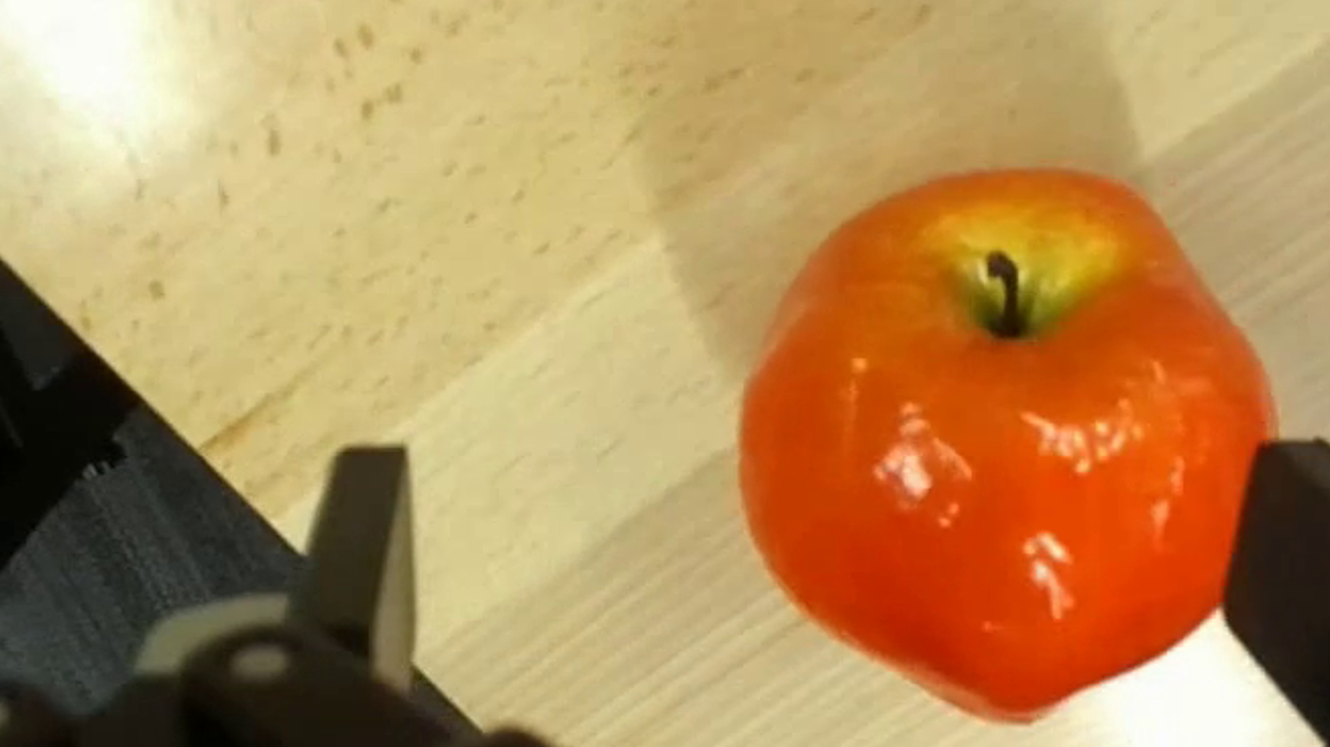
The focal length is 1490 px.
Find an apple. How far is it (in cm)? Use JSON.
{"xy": [1011, 412], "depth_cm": 19.7}
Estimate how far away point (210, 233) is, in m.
0.27
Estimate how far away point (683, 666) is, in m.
0.30
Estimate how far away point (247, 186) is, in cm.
26.4
